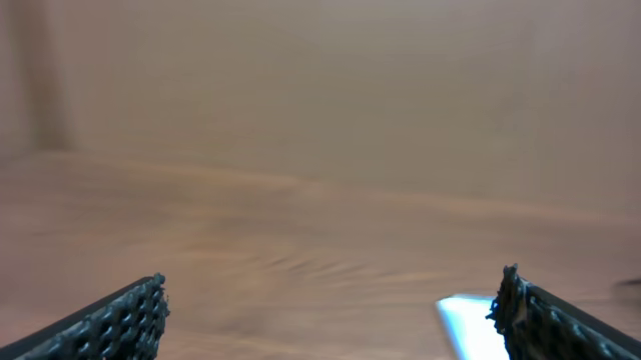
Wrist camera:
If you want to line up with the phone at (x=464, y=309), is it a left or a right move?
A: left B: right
B

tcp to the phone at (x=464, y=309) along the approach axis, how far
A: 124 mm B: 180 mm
B

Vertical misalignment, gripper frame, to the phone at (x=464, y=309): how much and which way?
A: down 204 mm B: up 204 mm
A

